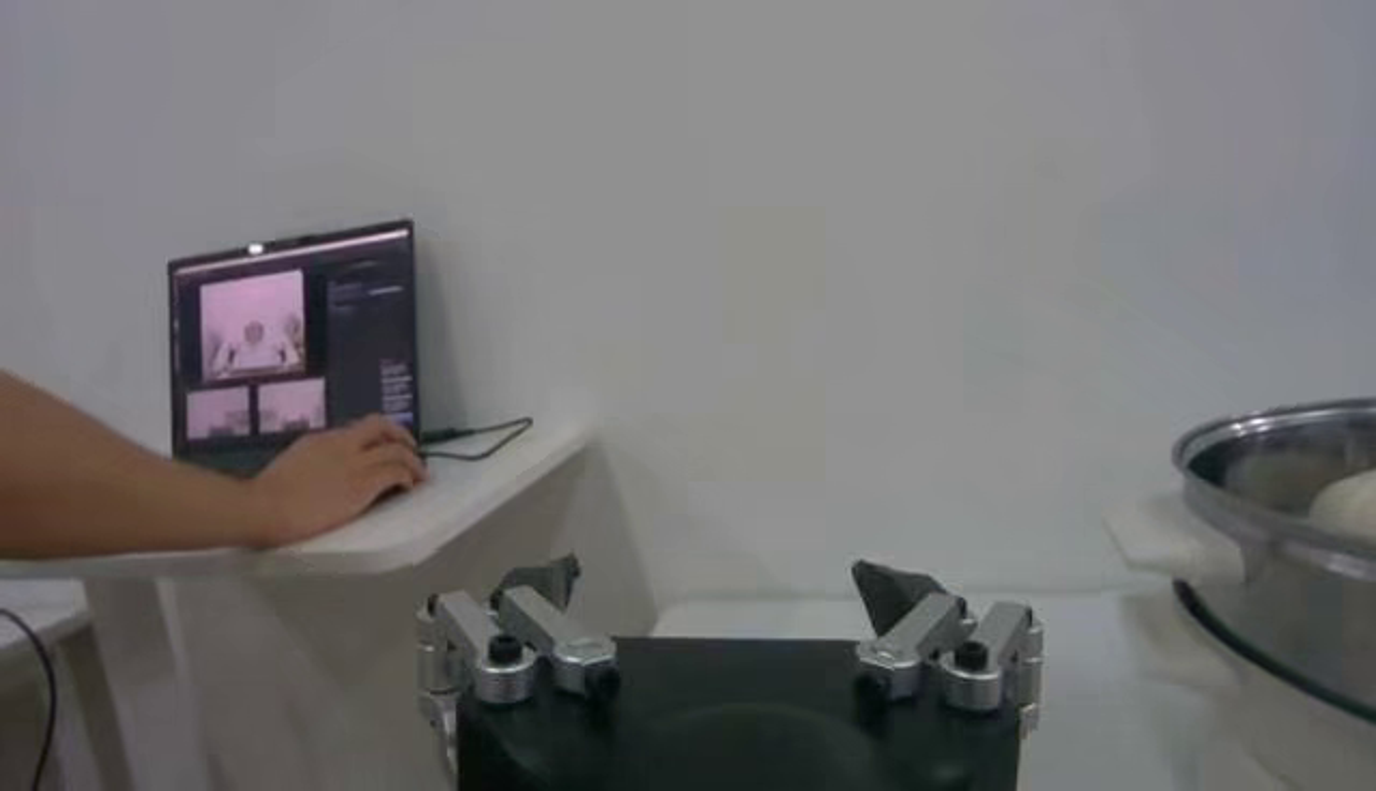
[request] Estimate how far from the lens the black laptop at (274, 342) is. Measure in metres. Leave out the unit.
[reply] 0.835
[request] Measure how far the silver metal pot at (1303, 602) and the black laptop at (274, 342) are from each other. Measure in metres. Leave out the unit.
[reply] 0.939
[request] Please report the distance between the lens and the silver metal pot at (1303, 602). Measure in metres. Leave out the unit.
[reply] 0.291
